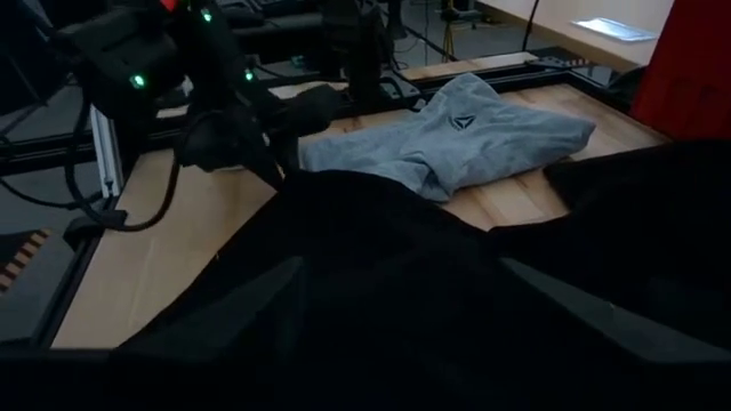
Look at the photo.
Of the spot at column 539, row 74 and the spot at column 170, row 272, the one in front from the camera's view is the spot at column 170, row 272.
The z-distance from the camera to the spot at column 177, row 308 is 31 centimeters.
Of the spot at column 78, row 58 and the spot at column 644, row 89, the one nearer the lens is the spot at column 78, row 58.
